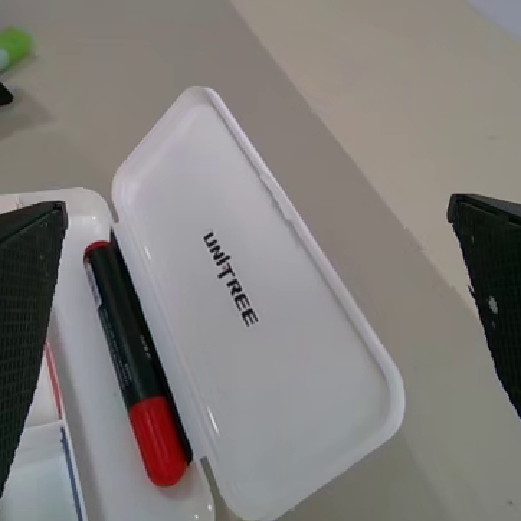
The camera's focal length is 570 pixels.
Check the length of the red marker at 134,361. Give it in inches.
4.9 in
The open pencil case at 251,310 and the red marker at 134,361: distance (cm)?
6.0 cm
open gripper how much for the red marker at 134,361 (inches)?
0.8 in
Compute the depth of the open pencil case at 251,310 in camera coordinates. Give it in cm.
24.4 cm
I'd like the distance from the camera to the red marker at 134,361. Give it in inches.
10.1 in
